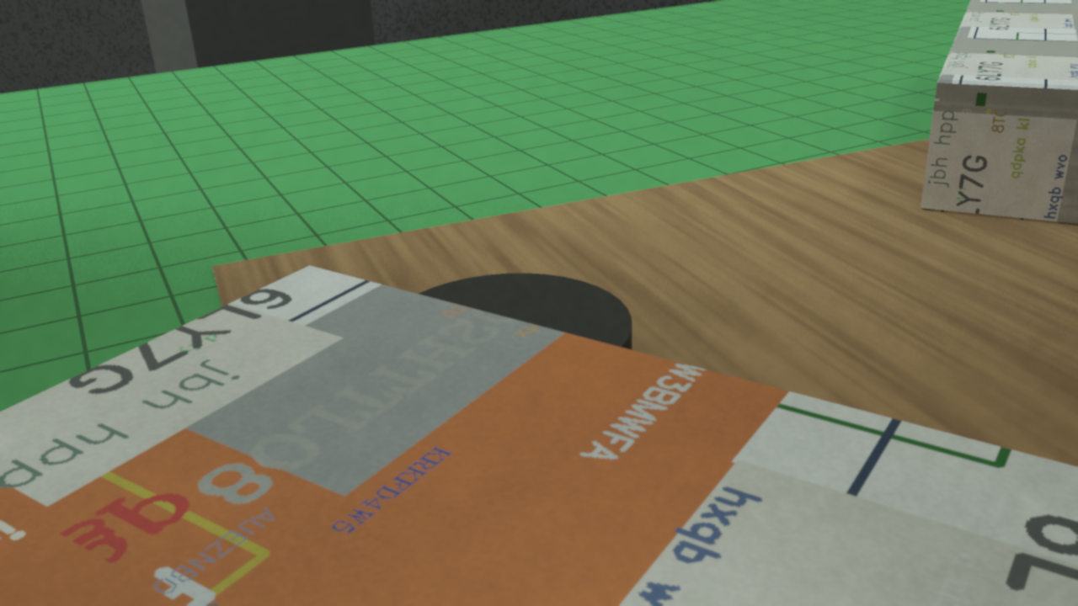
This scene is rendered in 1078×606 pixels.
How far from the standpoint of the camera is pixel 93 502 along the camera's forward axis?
10.7 cm

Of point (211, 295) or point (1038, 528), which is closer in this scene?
point (1038, 528)

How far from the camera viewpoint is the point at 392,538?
0.10m

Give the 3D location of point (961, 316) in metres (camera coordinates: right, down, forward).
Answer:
(0.093, 0.003, 0.213)

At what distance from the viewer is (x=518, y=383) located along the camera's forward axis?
127 mm

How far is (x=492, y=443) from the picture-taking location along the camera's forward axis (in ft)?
0.38

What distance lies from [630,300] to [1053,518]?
13.6 centimetres

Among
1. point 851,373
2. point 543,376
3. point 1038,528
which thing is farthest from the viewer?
point 851,373

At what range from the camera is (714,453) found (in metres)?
0.11

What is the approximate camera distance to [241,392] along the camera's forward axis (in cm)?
12.8

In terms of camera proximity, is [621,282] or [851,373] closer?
[851,373]

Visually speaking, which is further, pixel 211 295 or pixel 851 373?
pixel 211 295

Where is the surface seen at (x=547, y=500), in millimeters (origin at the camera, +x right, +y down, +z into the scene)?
(1, 21, 104)

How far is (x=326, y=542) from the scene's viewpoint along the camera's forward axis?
0.325 feet

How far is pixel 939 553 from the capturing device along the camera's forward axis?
0.09 m

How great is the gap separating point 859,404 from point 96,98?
0.41 metres

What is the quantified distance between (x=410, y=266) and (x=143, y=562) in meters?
0.16

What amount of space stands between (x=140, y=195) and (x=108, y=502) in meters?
0.24

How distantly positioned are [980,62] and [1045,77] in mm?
22

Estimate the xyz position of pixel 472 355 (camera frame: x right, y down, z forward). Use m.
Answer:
(-0.009, 0.007, 0.134)

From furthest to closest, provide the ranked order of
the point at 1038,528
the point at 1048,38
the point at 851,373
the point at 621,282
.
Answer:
the point at 1048,38
the point at 621,282
the point at 851,373
the point at 1038,528

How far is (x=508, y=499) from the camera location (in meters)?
0.10

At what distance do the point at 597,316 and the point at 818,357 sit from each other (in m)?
0.05
